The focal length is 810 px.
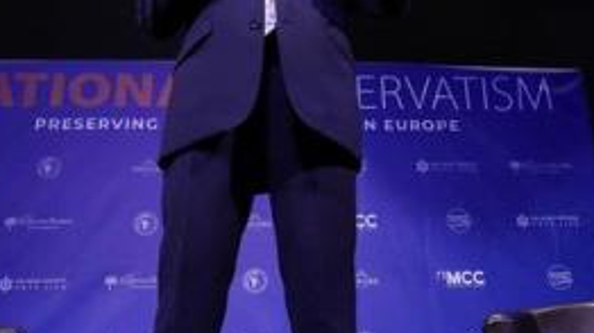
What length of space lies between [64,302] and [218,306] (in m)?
3.08

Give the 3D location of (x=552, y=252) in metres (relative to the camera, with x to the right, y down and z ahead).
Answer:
(1.39, 0.46, 4.53)

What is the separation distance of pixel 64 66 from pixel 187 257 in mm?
3635

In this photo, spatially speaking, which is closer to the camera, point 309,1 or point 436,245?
point 309,1

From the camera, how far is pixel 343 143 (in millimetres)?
1399

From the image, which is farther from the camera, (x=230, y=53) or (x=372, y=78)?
(x=372, y=78)

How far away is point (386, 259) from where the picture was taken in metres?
4.40

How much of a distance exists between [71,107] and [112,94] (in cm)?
24

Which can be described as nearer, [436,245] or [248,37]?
[248,37]

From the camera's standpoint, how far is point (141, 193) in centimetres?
442

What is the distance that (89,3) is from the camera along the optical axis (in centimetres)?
512

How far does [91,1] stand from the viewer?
16.8ft

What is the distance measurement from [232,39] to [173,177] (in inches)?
10.5

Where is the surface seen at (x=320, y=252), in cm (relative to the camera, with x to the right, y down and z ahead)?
(4, 14, 134)

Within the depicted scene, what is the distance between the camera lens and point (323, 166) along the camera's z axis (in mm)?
1397

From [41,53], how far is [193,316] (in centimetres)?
409

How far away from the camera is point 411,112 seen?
4.74 meters

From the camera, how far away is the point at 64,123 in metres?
4.52

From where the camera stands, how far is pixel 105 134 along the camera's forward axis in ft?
14.8

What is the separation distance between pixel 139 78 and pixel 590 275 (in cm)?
274

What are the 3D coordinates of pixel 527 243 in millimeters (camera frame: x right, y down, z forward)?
(1254, 415, 4533)
